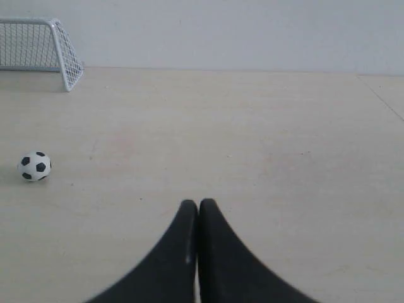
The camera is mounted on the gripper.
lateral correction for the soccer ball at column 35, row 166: left
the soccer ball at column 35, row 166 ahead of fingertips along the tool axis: 0.23 meters
